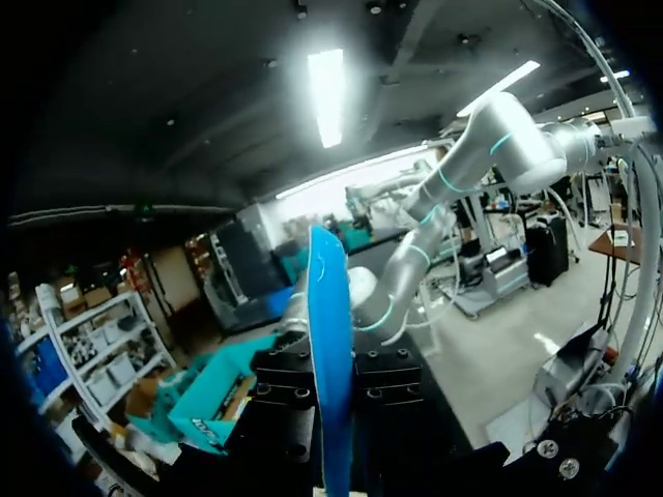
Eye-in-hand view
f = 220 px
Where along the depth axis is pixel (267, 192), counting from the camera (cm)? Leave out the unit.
468.1
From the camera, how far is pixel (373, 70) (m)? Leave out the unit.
2.038
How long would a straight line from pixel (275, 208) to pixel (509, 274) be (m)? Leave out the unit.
4.672
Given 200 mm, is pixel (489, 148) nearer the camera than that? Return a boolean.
false
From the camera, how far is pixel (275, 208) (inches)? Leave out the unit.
192.1
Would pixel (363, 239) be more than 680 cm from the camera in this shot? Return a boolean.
false
